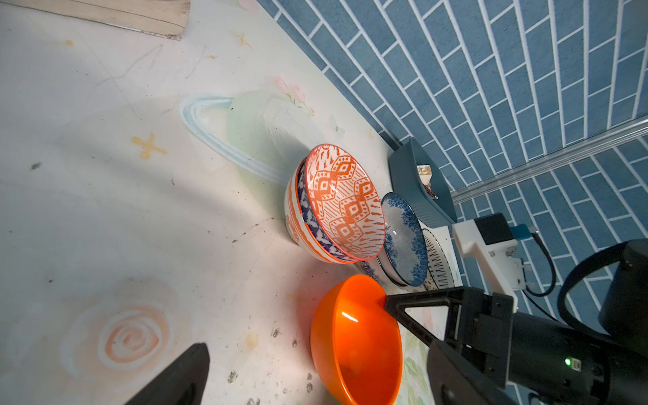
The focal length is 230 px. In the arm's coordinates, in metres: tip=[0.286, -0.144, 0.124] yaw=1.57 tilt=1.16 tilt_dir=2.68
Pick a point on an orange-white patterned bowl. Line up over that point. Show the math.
Orange-white patterned bowl: pixel (343, 194)
Spot straight below the gripper: (205, 346)
Offset right in the image ~ 0.114 m
Offset up in the image ~ 0.154 m
Image right, in the arm's axes = (cos(yaw), sin(yaw)) = (cos(1.57), sin(1.57)) = (0.001, 1.000)
Image up, in the arm's axes = (-sin(yaw), cos(yaw)) = (-1.000, 0.001)
Move = offset right * image right + offset up * image up = 0.114 * (0.001, 1.000) + 0.154 * (-1.000, 0.001) = (-0.154, 0.114) m
New position = tip + move = (0.286, -0.144) + (-0.154, 0.114) = (0.132, -0.030) m
Length of the move = sqrt((-0.154)**2 + 0.114**2) = 0.192 m
Lined up to begin with (within 0.02 m)? 0.192 >= 0.02, so no
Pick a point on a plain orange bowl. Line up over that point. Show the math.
Plain orange bowl: pixel (356, 348)
Spot straight below the gripper: (205, 346)
Offset right in the image ~ 0.161 m
Offset up in the image ~ -0.002 m
Image right, in the arm's axes = (cos(yaw), sin(yaw)) = (cos(1.57), sin(1.57)) = (0.001, 1.000)
Image up, in the arm's axes = (-sin(yaw), cos(yaw)) = (-1.000, 0.001)
Move = offset right * image right + offset up * image up = 0.161 * (0.001, 1.000) + (-0.002) * (-1.000, 0.001) = (0.002, 0.161) m
New position = tip + move = (0.286, -0.144) + (0.002, 0.161) = (0.288, 0.017) m
Length of the move = sqrt(0.002**2 + 0.161**2) = 0.161 m
Lined up to begin with (within 0.02 m)? 0.161 >= 0.02, so no
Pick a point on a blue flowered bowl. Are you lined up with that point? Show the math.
Blue flowered bowl: pixel (406, 252)
Spot straight below the gripper: (205, 346)
Offset right in the image ~ 0.239 m
Offset up in the image ~ 0.112 m
Image right, in the arm's axes = (cos(yaw), sin(yaw)) = (cos(1.57), sin(1.57)) = (0.001, 1.000)
Image up, in the arm's axes = (-sin(yaw), cos(yaw)) = (-1.000, 0.001)
Move = offset right * image right + offset up * image up = 0.239 * (0.001, 1.000) + 0.112 * (-1.000, 0.001) = (-0.112, 0.239) m
New position = tip + move = (0.286, -0.144) + (-0.112, 0.239) = (0.174, 0.095) m
Length of the move = sqrt((-0.112)**2 + 0.239**2) = 0.264 m
Lined up (within 0.02 m)? 0.264 >= 0.02, so no
